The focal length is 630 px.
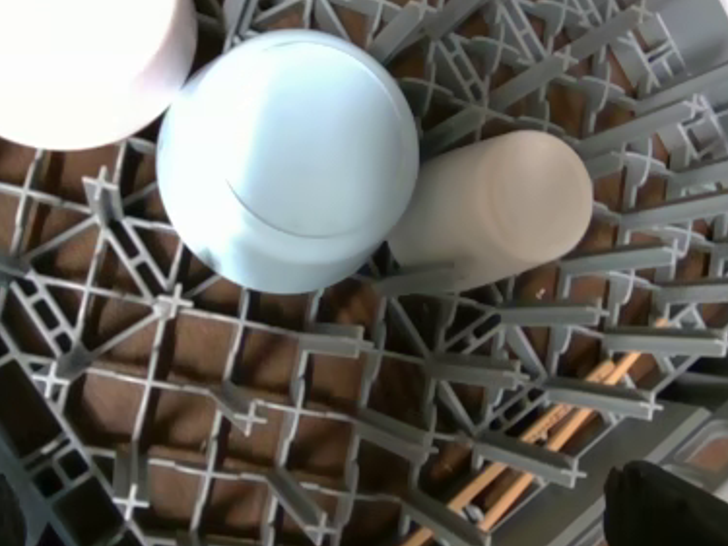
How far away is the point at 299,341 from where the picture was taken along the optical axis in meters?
0.326

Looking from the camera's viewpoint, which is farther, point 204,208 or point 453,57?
point 453,57

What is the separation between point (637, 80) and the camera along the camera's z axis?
424mm

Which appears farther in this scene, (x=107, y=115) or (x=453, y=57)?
(x=453, y=57)

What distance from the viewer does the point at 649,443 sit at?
36.6cm

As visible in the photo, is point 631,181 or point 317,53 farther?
point 631,181

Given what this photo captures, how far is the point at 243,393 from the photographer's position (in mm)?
317

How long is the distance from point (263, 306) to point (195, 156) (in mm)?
111

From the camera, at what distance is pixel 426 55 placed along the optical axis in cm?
36.7

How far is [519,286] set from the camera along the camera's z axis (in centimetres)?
38.3

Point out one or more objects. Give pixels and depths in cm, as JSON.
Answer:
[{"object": "chopsticks", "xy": [511, 492], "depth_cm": 35.6}, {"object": "bowl", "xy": [290, 152], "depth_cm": 25.1}, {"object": "cup", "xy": [494, 212], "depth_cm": 27.2}, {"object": "rack", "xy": [164, 300], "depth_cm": 30.4}]

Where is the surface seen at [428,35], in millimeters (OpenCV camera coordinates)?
(35, -135, 365)

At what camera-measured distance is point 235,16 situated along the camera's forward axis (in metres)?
0.302

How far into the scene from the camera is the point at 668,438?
36.2 cm

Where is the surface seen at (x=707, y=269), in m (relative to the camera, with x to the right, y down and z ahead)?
(0.226, -0.002, 0.438)

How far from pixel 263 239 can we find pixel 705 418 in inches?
10.69

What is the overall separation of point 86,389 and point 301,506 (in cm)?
11.9

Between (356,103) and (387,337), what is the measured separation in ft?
0.458
